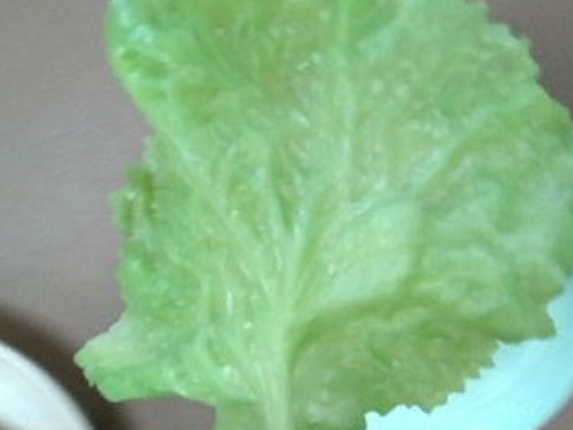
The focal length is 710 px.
**The lettuce seen at (337, 226) is how far from the camera? (Use "can't see it" if it's out of view.)**
16.1 centimeters

**Which one is deeper in the image, the point at (450, 92) or the point at (92, 335)?**
the point at (92, 335)

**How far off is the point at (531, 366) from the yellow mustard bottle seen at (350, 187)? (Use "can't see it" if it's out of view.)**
can't see it

